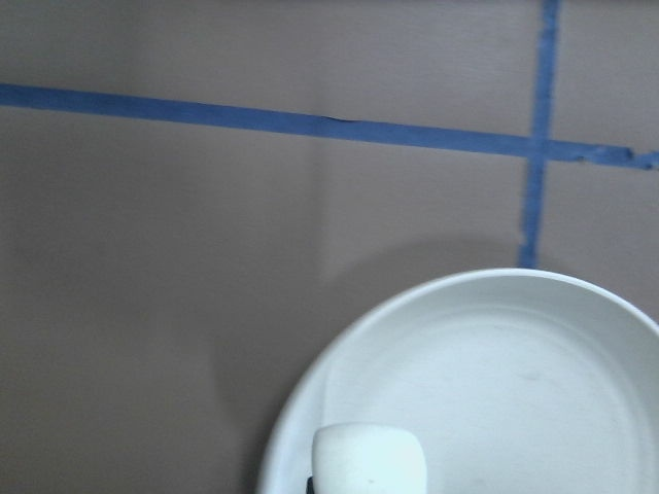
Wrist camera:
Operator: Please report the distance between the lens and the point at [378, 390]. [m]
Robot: 0.220 m.
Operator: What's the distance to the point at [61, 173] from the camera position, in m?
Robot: 0.217 m.
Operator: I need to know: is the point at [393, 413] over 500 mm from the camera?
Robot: Nope.
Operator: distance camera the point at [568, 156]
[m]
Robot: 0.234 m.
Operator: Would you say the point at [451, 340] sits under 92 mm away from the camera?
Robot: Nope.
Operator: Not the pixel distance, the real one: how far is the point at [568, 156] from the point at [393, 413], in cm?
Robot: 15.0 cm.
